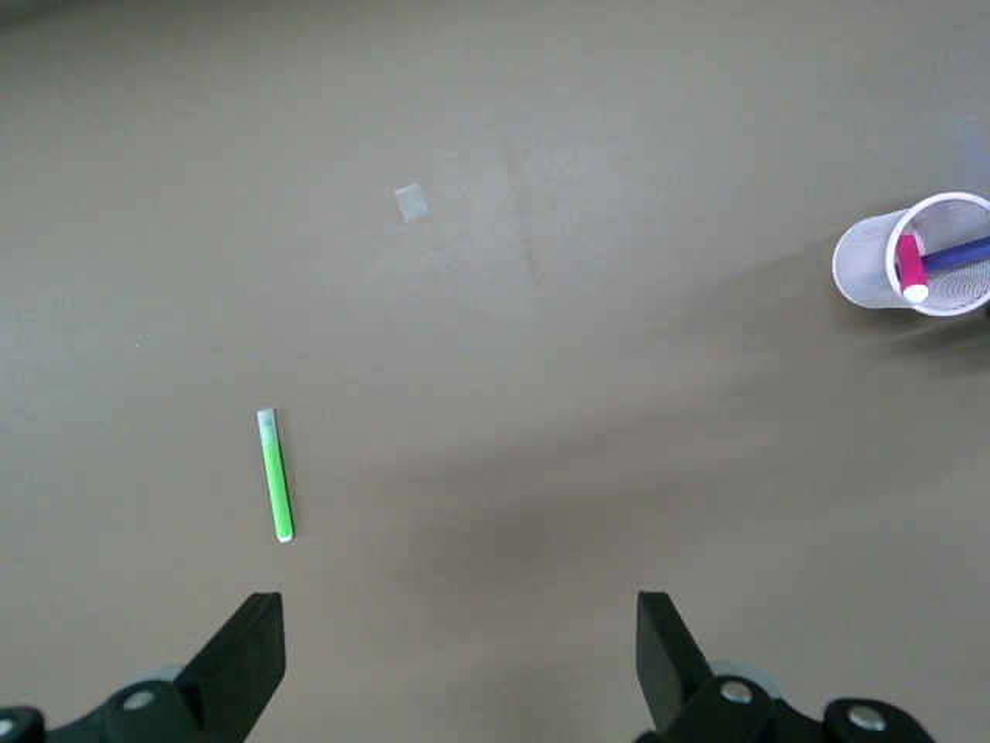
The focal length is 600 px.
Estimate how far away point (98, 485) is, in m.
0.603
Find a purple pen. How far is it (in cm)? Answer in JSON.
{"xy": [962, 254], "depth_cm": 47.6}
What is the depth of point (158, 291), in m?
0.575
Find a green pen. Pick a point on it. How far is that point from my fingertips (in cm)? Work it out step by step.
Where the fingertips would meet: pixel (462, 605), depth: about 16.4 cm
Green pen: pixel (276, 475), depth: about 58.3 cm
Forward = object depth - fingertip depth = 58.3 - 16.4 = 41.9 cm
Right of the fingertips: about -20.8 cm
Down from the fingertips: about 3.3 cm
Distance = sqrt(forward^2 + right^2 + down^2) = sqrt(41.9^2 + (-20.8)^2 + 3.3^2) = 46.9 cm
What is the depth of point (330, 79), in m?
0.542
